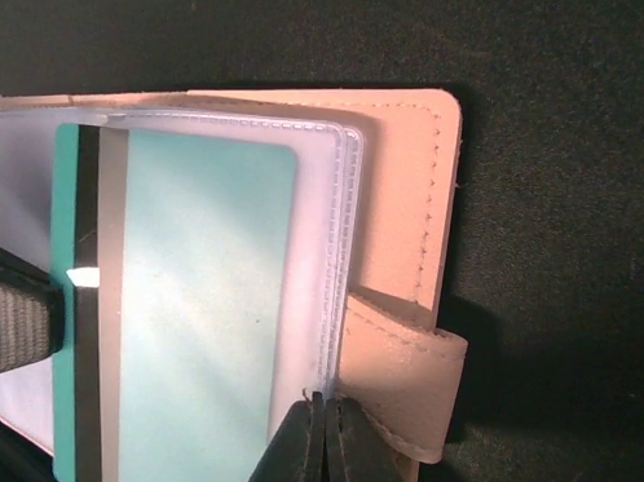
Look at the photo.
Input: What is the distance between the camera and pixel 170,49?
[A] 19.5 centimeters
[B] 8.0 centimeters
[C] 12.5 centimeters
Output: [C] 12.5 centimeters
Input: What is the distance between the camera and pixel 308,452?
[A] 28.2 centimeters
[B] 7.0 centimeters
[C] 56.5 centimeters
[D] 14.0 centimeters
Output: [B] 7.0 centimeters
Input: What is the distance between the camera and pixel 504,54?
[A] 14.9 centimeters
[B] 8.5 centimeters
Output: [B] 8.5 centimeters
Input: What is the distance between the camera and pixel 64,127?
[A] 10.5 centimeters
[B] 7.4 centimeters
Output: [A] 10.5 centimeters
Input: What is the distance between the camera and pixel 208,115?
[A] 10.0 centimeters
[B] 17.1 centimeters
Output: [A] 10.0 centimeters
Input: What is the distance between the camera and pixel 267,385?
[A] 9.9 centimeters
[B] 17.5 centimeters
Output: [A] 9.9 centimeters
